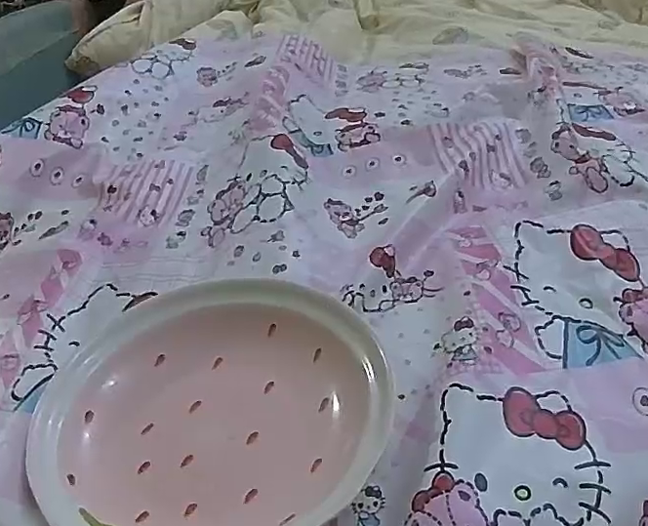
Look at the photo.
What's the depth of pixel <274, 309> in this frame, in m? About 0.37 meters.
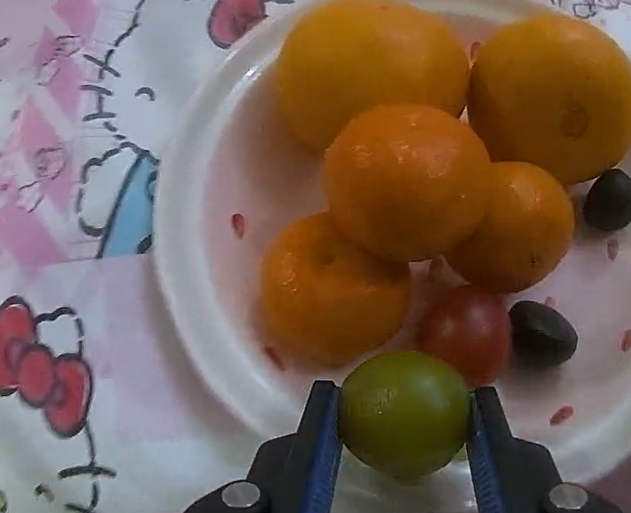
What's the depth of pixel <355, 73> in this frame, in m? About 0.14 meters.
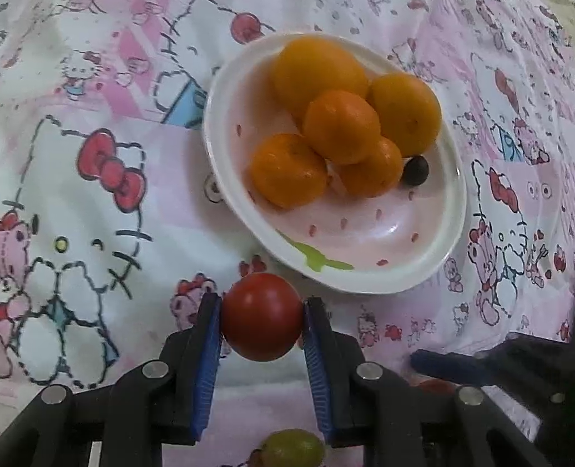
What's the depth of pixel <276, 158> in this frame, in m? About 0.19 meters.
